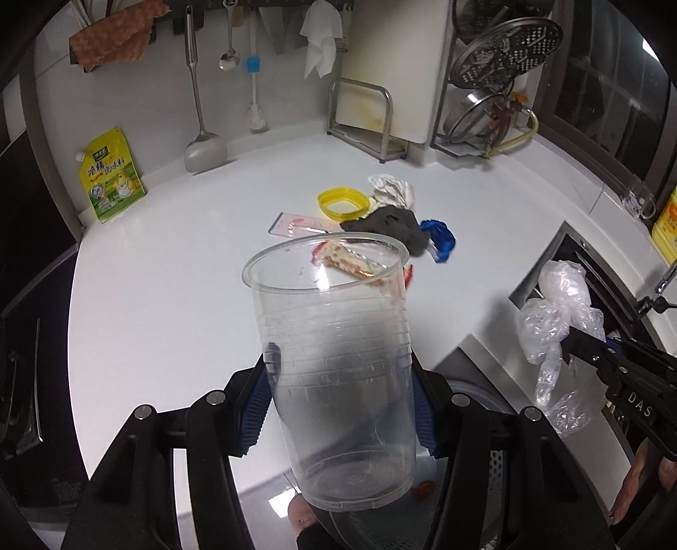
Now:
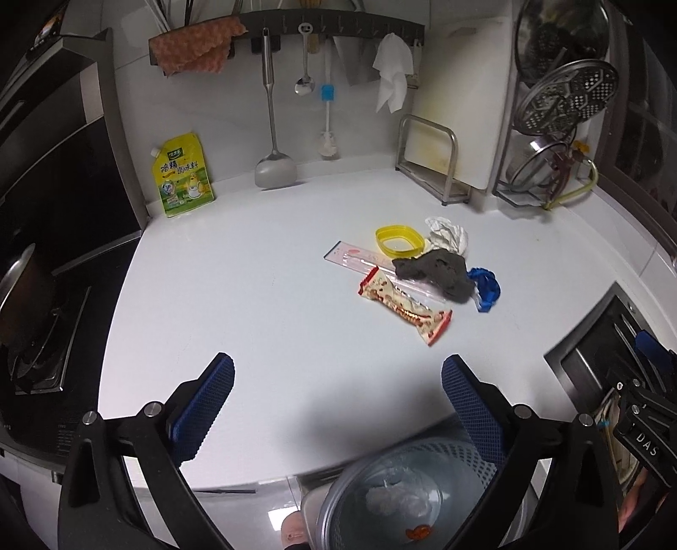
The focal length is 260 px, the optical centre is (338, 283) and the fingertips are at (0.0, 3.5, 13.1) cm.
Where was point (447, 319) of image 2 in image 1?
[409, 274]
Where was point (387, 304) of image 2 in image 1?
[344, 268]
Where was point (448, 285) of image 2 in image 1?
[403, 240]
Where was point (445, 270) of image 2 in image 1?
[397, 226]
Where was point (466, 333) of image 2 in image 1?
[428, 285]
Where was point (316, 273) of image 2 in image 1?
[264, 250]
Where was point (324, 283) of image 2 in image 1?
[275, 258]
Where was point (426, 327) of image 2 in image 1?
[388, 286]
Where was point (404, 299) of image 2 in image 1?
[360, 261]
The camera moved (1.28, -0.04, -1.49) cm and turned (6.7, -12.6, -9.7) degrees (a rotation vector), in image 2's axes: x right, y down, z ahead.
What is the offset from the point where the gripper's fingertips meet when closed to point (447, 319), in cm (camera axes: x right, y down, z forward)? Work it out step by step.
Same point in image 1: (409, 274)
Lens distortion: too large to triangulate
Estimated depth ≈ 27.3 cm
Right of the camera ≈ 12.3 cm
Down from the camera ≈ 4.1 cm
From the fingertips = (right, down, depth) - fingertips = (12.3, 4.1, 27.3) - (0.0, 3.5, 13.1) = (12.3, 0.6, 14.2) cm
Between the fingers? no
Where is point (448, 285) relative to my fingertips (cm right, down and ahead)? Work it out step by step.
Same point in image 1: (403, 240)
Lens distortion: too large to triangulate
Estimated depth ≈ 29.4 cm
Right of the camera ≈ 13.2 cm
Down from the camera ≈ 0.3 cm
From the fingertips = (right, down, depth) - fingertips = (13.2, 0.3, 29.4) - (0.0, 3.5, 13.1) = (13.2, -3.2, 16.3) cm
Between the fingers? no
